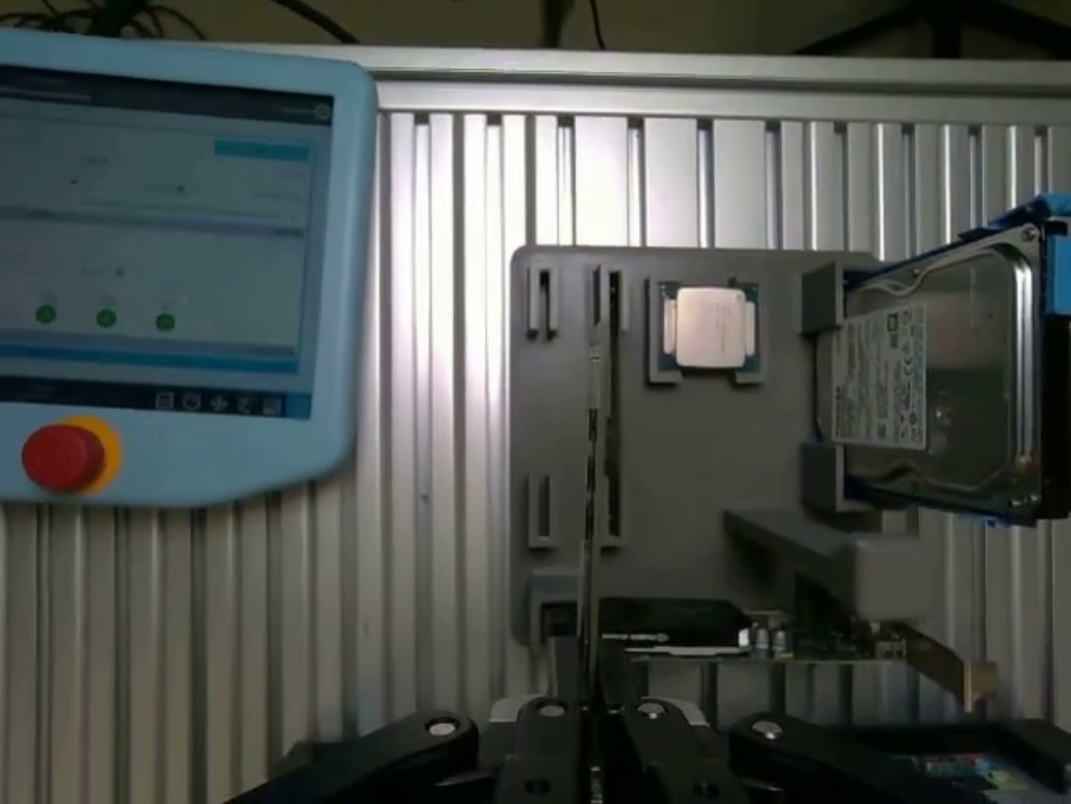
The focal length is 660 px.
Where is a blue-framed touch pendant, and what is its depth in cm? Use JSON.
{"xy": [151, 268], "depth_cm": 32.2}
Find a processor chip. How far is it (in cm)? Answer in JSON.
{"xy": [708, 327], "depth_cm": 34.8}
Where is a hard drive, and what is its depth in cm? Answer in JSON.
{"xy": [937, 377], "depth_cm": 25.9}
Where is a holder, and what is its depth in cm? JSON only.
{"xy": [670, 536], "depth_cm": 36.0}
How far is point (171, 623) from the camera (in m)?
0.350
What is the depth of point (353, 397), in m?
0.330
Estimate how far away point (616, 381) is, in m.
0.359
